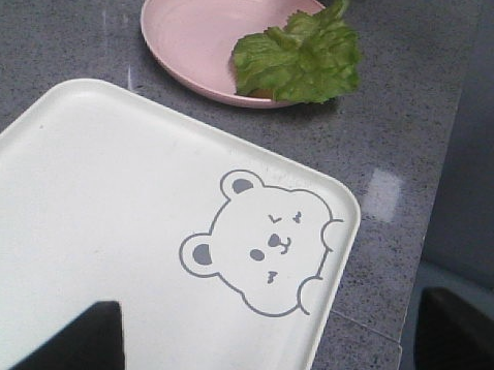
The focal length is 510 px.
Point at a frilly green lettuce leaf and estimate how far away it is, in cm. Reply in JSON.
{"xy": [305, 61], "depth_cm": 47.3}
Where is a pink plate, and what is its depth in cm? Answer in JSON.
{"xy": [194, 17], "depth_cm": 51.8}
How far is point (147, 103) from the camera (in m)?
0.423
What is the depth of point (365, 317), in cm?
35.7
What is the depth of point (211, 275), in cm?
35.1
